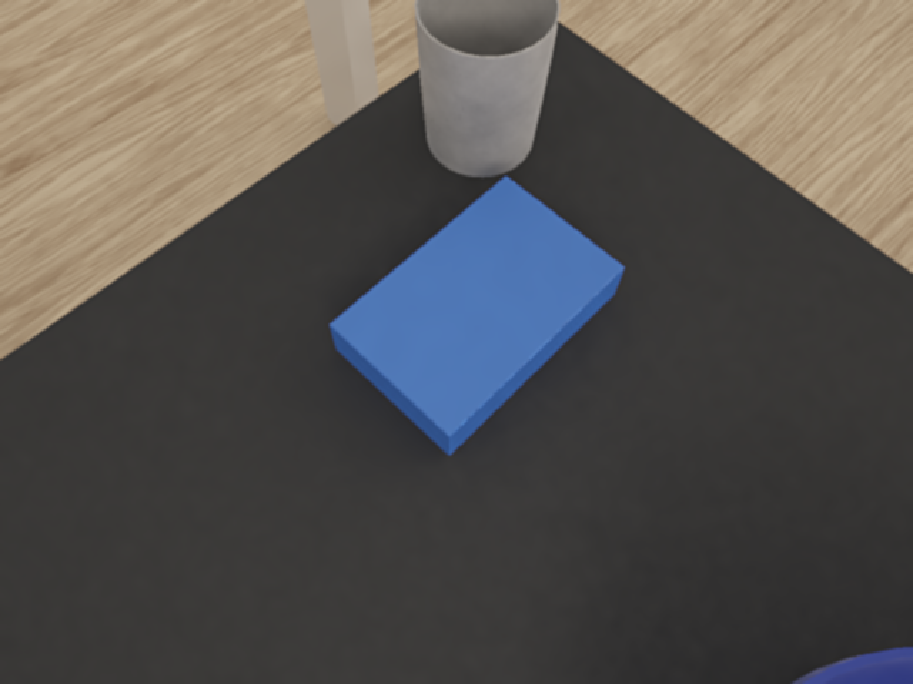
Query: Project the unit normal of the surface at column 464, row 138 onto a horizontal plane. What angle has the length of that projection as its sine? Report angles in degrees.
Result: 87°.
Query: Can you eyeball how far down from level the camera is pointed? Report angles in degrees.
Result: 64°.
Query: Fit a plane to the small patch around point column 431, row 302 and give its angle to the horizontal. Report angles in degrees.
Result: 0°.
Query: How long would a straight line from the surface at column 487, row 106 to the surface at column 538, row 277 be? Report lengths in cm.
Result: 12.0 centimetres.
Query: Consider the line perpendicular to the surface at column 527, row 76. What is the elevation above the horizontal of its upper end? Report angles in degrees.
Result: 2°.
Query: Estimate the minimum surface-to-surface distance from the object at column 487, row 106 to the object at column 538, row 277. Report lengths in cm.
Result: 2.8 centimetres.
